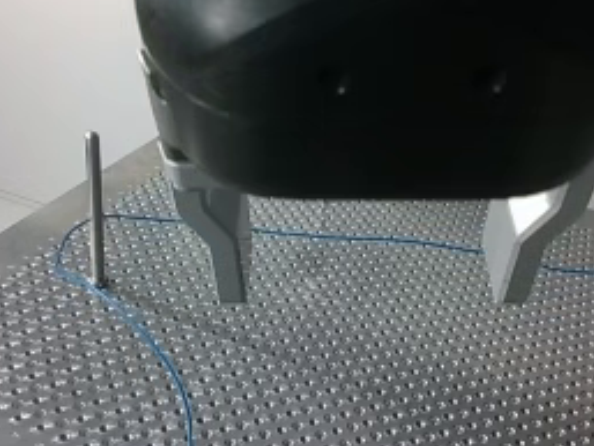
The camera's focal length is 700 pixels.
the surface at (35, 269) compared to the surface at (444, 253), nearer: The surface at (35, 269)
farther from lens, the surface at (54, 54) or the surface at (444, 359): The surface at (54, 54)
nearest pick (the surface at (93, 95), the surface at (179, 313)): The surface at (179, 313)
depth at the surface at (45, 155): 1939 mm
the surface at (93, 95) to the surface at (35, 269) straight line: 1167 mm
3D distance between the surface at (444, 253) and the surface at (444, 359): 190 mm
